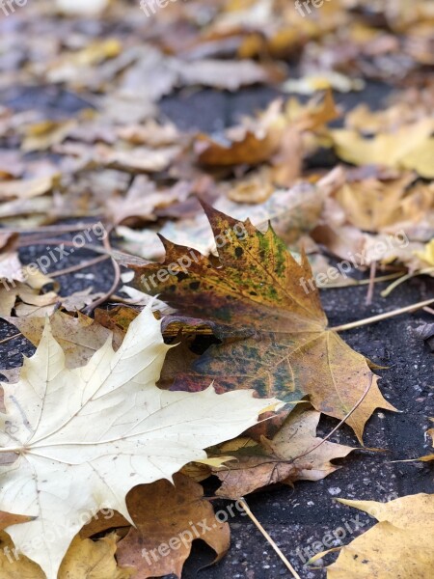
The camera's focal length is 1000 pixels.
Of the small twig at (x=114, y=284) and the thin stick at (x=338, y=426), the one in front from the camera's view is the thin stick.
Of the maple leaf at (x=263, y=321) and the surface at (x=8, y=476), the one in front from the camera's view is the surface at (x=8, y=476).
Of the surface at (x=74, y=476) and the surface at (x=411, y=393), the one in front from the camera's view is the surface at (x=74, y=476).
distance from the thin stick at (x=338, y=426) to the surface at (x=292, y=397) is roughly 1.1 inches
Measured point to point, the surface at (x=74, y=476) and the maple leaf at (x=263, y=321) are 5.4 inches apart.
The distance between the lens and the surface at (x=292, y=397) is 19.8 inches.
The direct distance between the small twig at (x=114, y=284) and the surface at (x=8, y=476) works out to 7.0 inches.
